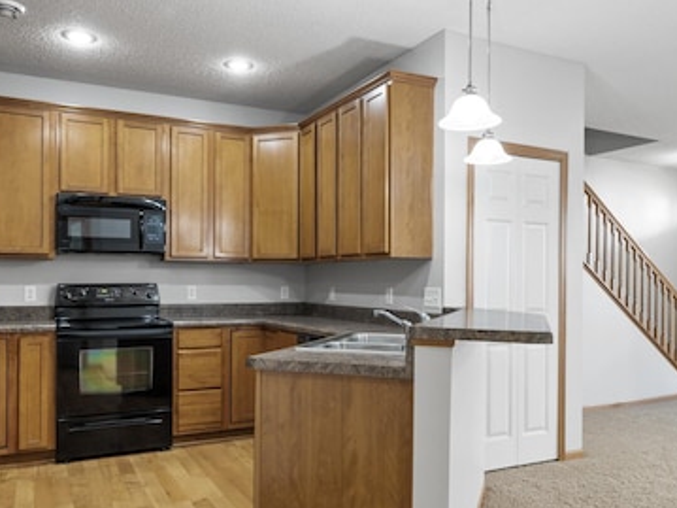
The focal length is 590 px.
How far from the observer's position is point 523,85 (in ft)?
13.0

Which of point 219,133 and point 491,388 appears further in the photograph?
point 219,133

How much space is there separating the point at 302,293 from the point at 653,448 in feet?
10.3

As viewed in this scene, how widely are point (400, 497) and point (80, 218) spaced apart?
3.32 meters

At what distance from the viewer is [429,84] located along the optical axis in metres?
3.75

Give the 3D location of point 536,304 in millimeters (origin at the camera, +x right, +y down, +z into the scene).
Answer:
(1322, 346, 3946)

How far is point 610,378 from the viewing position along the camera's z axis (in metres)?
5.81

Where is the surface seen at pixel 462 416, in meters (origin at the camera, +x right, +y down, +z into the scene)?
(0.46, 0.60, 2.16)

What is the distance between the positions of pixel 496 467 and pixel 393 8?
9.30ft

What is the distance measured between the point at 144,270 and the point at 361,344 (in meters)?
2.66

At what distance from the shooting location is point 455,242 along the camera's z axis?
3.67 metres

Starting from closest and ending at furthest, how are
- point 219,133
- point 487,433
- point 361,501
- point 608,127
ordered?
point 361,501, point 487,433, point 219,133, point 608,127

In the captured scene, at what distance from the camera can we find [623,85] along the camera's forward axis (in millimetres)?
4678

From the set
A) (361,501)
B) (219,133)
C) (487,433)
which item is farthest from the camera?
(219,133)

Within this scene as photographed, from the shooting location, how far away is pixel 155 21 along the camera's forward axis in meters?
3.60

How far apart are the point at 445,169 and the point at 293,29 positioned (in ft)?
4.09

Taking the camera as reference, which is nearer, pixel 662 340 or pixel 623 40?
pixel 623 40

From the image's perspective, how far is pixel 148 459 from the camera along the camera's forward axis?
13.3 feet

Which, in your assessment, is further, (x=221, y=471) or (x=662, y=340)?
(x=662, y=340)

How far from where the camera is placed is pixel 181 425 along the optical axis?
4.38 metres

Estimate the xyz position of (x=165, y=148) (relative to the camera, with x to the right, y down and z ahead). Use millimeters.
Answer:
(-1352, -814, 4716)

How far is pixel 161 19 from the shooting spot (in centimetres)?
358

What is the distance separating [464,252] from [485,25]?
1.34 m
